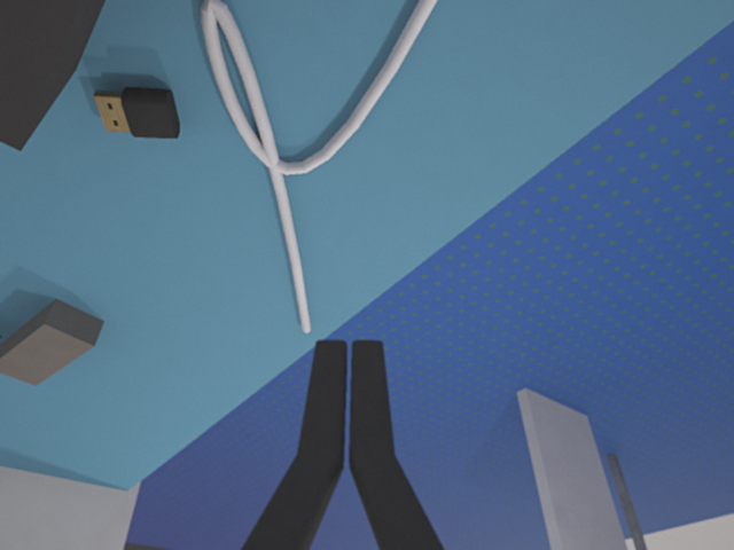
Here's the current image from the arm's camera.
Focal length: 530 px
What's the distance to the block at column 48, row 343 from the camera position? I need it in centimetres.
Around 33.7 centimetres
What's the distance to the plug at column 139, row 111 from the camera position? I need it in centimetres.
Around 22.2 centimetres
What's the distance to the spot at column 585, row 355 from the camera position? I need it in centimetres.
Around 207.9 centimetres
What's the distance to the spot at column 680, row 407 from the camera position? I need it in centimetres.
Around 243.3 centimetres
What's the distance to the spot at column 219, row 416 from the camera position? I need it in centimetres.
Around 46.4 centimetres
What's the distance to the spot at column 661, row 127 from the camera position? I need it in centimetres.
Around 128.3 centimetres
